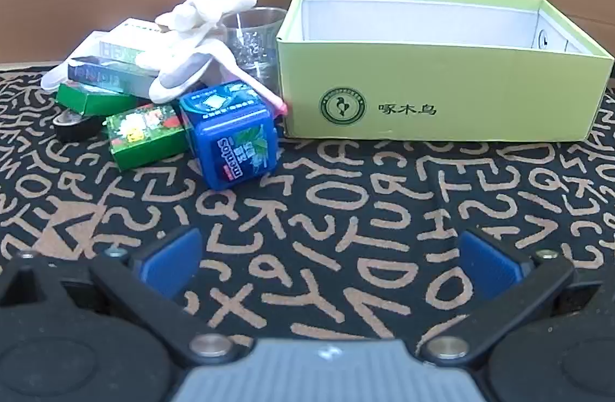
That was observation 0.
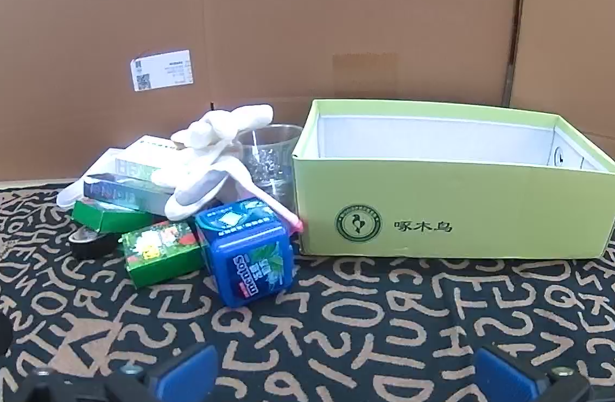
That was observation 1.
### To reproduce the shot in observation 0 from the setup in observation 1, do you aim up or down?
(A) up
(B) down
B

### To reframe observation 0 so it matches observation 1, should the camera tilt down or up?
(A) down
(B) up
B

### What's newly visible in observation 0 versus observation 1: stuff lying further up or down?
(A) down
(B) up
A

